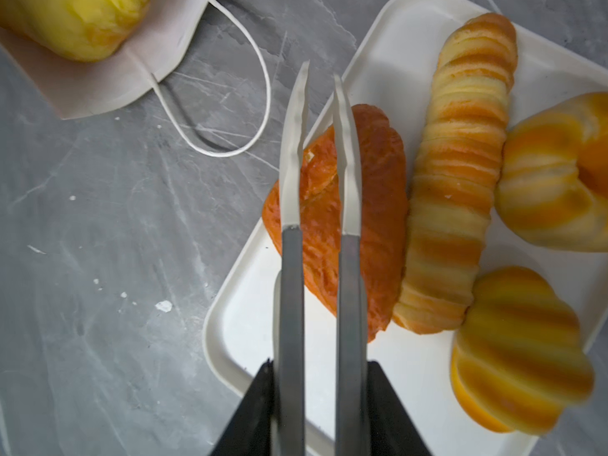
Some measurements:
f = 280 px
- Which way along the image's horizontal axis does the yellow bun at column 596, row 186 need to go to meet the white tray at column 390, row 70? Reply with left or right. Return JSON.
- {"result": "left"}
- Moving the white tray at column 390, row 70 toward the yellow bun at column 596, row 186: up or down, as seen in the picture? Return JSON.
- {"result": "down"}
